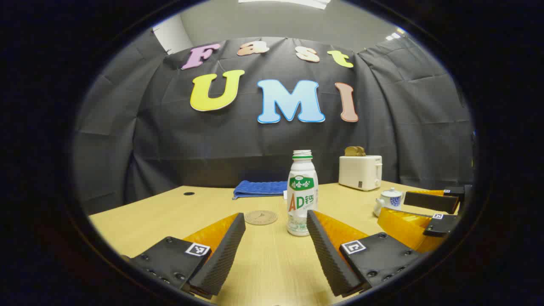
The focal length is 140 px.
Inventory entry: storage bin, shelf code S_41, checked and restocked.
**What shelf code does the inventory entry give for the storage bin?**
The shelf code given is S_41.

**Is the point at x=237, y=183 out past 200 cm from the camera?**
No.

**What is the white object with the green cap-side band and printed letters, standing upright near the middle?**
A bottle

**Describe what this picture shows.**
A wide-angle view shows gripper fingers over a light wood-coloured table with several household items on it, in front of a dark curtain decorated with large colourful letters.

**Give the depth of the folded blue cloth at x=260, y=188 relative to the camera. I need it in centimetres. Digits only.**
60.2

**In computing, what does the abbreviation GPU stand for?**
Graphics processing unit

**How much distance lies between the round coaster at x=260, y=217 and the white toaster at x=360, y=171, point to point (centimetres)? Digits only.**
46.9

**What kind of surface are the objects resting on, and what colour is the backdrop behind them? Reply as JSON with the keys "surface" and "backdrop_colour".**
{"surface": "table", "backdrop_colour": "black"}

